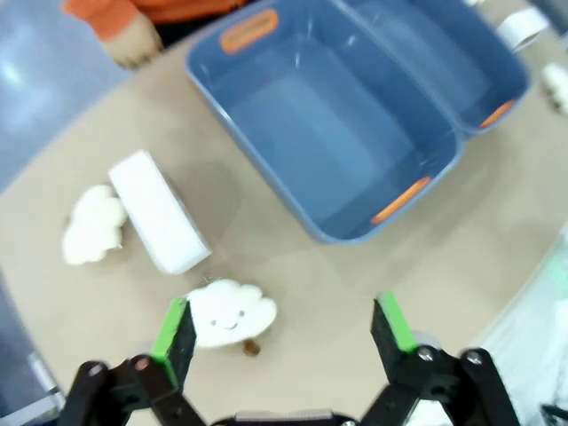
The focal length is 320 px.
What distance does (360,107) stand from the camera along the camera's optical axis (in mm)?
401

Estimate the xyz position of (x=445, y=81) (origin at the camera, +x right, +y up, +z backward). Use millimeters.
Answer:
(244, 206, -413)

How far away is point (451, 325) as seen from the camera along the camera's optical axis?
0.37 metres

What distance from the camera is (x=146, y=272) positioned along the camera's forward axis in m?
0.37

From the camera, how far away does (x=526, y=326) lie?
0.52 meters

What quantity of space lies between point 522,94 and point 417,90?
0.568 ft

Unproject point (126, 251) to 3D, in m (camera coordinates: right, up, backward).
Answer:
(-0.197, -0.042, -0.370)

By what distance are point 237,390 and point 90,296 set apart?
0.731ft

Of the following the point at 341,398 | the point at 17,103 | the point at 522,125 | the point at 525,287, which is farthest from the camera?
the point at 17,103

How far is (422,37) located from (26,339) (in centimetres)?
190.6

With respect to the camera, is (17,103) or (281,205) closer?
(281,205)

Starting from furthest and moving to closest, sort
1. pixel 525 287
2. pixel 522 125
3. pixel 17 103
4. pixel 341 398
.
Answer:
pixel 17 103, pixel 522 125, pixel 525 287, pixel 341 398

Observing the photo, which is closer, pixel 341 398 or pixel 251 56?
pixel 341 398

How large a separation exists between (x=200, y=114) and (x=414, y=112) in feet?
0.89

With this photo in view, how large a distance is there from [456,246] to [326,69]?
297 mm

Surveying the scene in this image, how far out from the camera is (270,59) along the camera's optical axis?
1.331ft

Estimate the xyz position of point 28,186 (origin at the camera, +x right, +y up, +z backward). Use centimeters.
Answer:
(-38.3, 4.7, -37.5)

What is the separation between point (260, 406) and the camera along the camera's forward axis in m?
0.35

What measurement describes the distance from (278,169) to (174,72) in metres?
0.21

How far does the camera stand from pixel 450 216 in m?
0.39

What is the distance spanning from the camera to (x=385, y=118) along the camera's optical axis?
0.40m

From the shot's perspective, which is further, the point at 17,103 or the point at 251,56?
the point at 17,103

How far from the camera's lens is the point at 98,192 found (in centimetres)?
36.0
